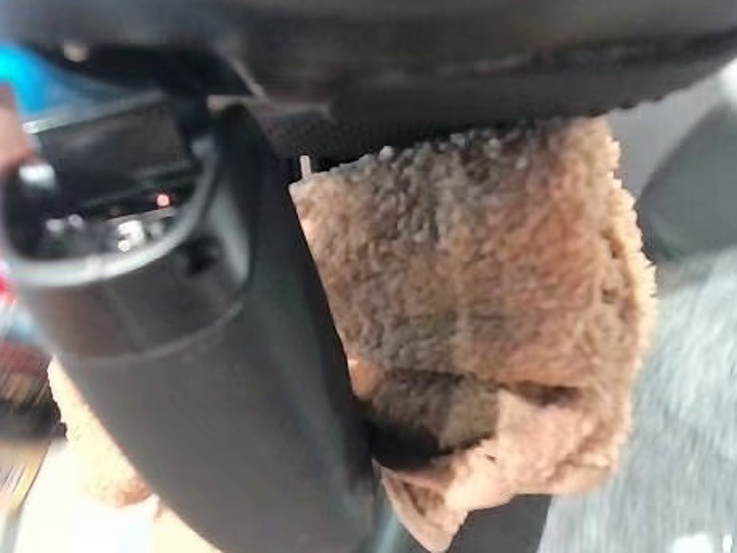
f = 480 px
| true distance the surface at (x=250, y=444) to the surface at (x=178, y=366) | 0.02 m |
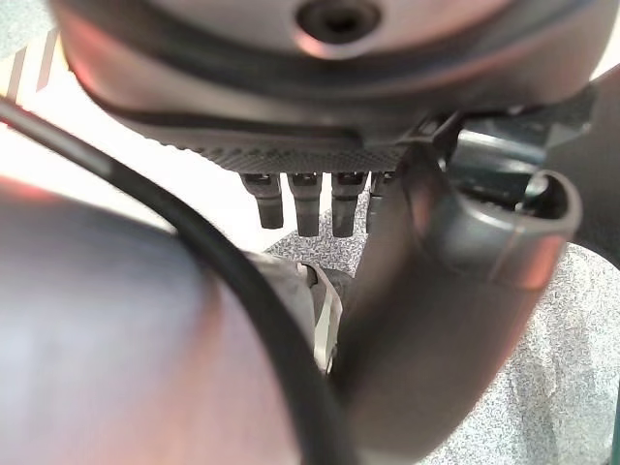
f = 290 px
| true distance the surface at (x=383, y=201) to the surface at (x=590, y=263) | 0.68 m |
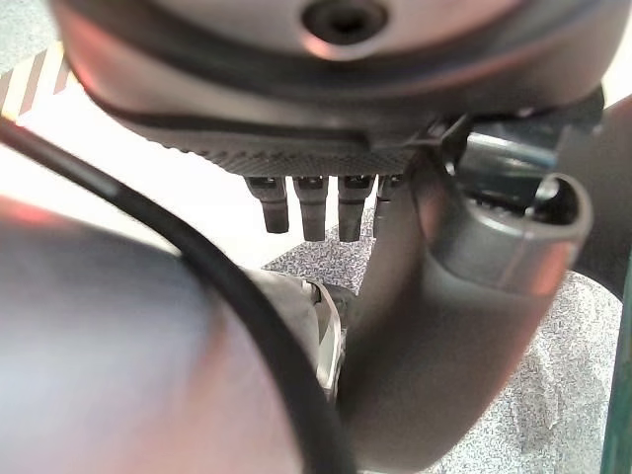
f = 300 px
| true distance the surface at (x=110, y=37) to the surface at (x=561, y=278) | 0.08 m |
